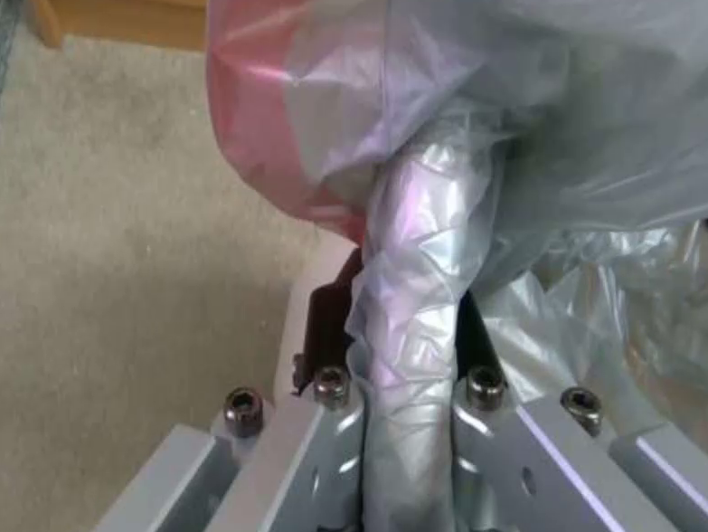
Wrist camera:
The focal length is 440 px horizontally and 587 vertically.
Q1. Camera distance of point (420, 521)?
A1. 9.2 centimeters.

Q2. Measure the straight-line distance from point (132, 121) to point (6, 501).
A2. 25.6 centimeters.

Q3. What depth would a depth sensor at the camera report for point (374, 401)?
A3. 9.8 centimeters.

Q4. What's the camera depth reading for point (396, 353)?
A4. 9.7 centimeters.

